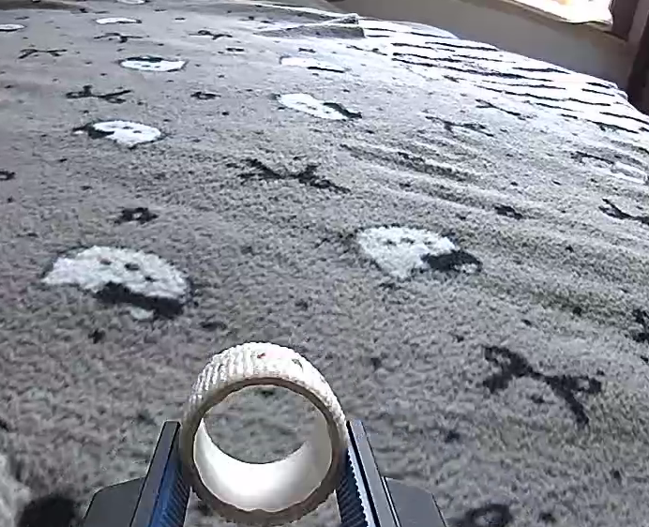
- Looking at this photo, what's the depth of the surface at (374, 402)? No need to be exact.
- 297 mm
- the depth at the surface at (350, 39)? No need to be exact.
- 1049 mm
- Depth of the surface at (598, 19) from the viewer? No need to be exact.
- 1542 mm
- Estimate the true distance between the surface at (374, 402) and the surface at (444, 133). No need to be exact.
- 441 mm
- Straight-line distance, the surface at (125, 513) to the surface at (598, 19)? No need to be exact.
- 1892 mm
